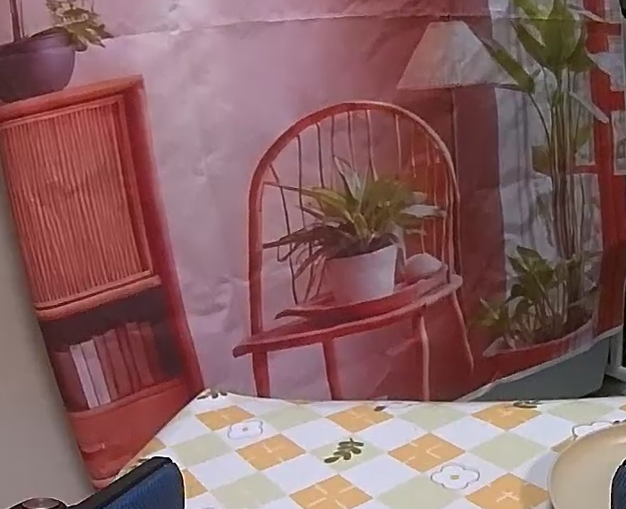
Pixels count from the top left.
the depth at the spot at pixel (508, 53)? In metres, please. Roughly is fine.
1.21 m
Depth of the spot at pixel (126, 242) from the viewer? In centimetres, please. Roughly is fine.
94 cm
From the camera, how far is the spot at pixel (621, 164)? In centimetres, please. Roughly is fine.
139 cm
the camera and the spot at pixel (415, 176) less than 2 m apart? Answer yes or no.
Yes
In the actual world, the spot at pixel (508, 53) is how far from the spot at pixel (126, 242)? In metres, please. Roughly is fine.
0.78 m
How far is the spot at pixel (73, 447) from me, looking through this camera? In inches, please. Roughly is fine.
48 in
